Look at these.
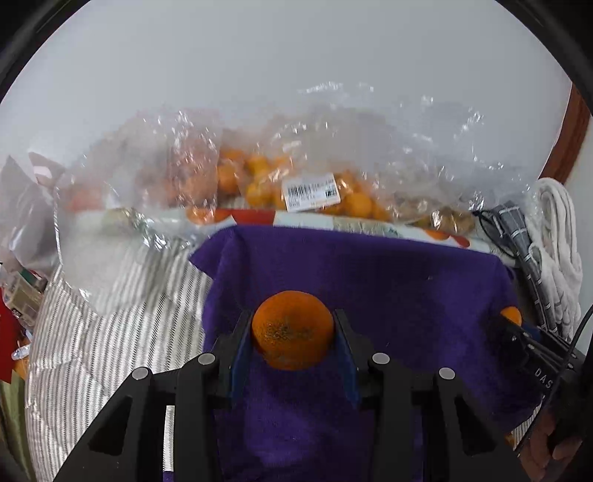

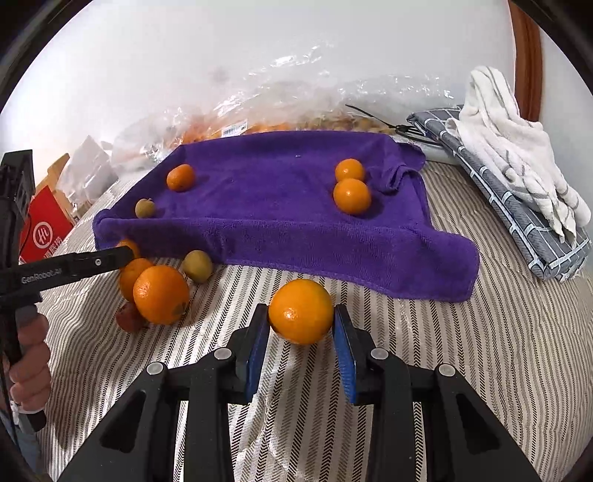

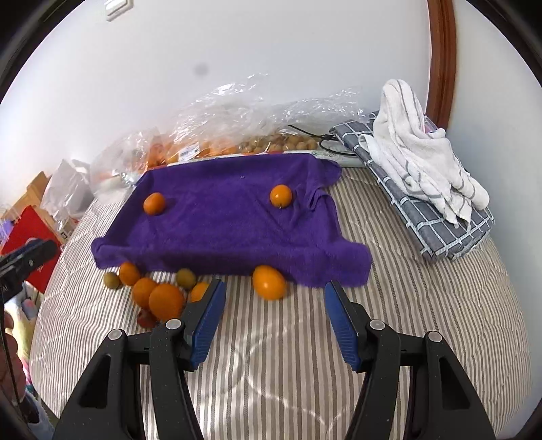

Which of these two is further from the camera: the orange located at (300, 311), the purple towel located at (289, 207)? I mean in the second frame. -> purple towel
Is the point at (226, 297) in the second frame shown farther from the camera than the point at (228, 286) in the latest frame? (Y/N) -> N
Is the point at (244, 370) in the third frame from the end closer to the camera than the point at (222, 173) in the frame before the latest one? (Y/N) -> Y
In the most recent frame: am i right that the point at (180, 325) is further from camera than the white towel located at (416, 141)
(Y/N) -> N
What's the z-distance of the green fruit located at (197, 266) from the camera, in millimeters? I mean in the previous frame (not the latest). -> 158
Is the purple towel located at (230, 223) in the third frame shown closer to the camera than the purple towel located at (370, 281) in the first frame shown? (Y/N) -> N
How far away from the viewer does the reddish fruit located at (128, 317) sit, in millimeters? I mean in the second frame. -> 128
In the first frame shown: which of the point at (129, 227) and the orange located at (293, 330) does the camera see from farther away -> point at (129, 227)
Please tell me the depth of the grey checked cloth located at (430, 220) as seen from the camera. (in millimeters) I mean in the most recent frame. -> 229
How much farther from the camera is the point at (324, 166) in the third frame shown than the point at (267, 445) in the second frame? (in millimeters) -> 249
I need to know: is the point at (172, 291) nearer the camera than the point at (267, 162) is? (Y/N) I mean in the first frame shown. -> Y
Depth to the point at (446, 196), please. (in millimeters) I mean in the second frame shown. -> 221
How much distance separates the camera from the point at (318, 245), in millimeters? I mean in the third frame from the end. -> 189
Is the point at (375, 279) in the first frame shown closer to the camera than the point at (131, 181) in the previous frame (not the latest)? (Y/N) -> Y
